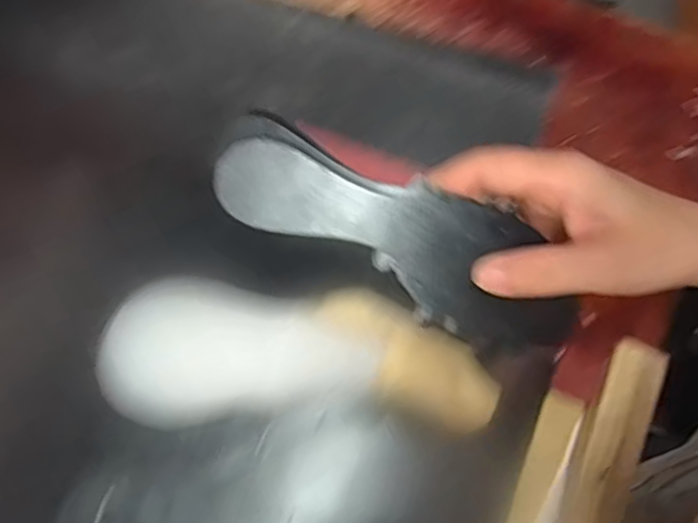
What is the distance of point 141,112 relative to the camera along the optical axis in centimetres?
47.7

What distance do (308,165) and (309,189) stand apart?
0.40 inches

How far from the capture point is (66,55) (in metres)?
0.459

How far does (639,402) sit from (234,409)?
9.51 inches

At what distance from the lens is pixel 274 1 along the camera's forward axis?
496 mm

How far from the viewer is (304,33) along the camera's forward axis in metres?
0.494

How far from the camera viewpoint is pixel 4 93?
0.440 meters

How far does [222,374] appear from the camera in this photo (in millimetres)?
357

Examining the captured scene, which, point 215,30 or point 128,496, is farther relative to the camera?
point 215,30

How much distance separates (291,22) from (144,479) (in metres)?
0.331

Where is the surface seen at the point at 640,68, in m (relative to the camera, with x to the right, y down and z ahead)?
(0.210, -0.139, 0.449)

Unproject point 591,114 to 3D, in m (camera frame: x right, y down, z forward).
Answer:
(0.176, -0.107, 0.456)

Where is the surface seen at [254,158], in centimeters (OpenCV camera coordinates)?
(-3.9, -4.4, 28.2)

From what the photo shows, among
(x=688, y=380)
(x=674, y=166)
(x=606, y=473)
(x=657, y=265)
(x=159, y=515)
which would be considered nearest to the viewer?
(x=657, y=265)

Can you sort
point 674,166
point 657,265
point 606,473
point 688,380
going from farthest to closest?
point 688,380, point 674,166, point 606,473, point 657,265

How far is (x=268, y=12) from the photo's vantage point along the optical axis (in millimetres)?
495

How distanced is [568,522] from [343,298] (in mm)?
194

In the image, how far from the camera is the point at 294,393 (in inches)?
14.30

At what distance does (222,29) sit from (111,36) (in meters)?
0.077

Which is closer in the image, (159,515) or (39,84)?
(159,515)

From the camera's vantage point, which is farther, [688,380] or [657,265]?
[688,380]

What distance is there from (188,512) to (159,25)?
33.4cm

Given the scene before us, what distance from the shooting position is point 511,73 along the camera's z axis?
47.0 cm
